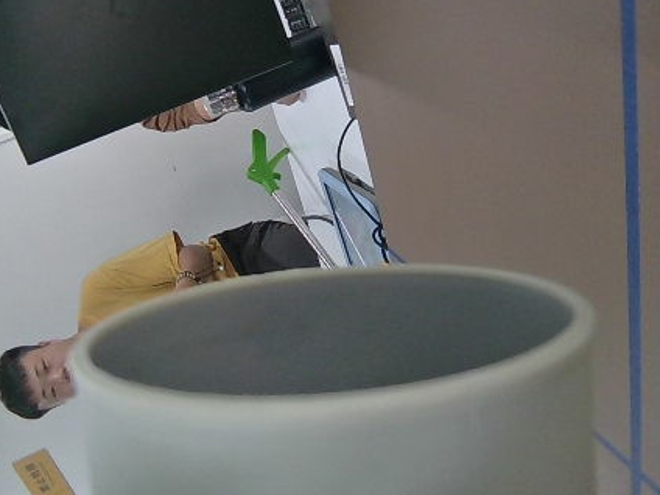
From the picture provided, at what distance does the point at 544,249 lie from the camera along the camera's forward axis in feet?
1.901

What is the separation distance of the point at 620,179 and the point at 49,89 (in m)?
0.547

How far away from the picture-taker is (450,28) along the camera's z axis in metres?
0.556

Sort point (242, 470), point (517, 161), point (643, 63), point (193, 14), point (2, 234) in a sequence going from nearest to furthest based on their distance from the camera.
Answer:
point (242, 470)
point (643, 63)
point (517, 161)
point (193, 14)
point (2, 234)

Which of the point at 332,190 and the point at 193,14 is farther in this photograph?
the point at 332,190

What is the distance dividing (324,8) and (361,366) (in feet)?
2.437

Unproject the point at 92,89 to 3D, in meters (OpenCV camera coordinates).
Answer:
(-0.247, -0.164, 0.732)

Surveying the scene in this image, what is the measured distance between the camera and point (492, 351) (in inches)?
6.42

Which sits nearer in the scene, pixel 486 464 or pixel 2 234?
pixel 486 464

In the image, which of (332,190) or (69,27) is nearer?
(69,27)

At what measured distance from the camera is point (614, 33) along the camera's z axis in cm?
40.6

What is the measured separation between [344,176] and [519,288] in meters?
1.082

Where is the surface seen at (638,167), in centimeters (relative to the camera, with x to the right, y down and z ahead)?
(18.4, -4.8, 43.8)

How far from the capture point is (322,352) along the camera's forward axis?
16.2cm

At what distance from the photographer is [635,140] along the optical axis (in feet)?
1.413

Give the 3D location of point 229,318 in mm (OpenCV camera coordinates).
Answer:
(-22, 16, 160)

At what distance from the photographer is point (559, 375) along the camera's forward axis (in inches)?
4.62

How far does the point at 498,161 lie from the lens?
22.89 inches

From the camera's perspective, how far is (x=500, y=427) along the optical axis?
0.104m

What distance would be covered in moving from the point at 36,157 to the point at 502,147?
0.461m

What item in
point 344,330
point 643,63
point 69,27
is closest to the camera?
point 344,330

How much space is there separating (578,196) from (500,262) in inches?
6.33

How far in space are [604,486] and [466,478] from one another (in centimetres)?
63.9
